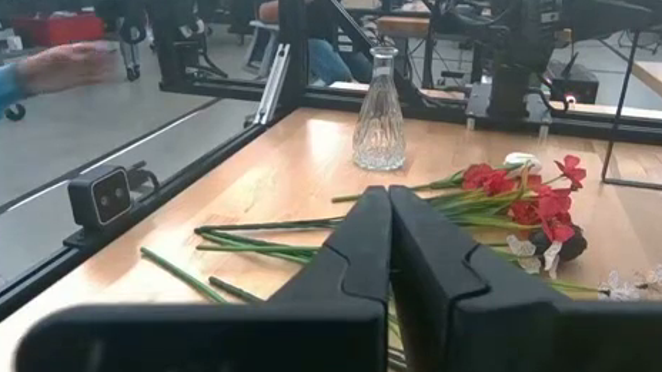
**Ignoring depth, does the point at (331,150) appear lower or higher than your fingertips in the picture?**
higher

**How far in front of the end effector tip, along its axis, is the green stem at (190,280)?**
21.1 centimetres

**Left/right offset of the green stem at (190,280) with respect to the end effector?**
left 13.6 centimetres

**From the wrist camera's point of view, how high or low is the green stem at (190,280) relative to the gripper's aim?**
down 18.7 centimetres

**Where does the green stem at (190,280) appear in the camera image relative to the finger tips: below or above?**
below

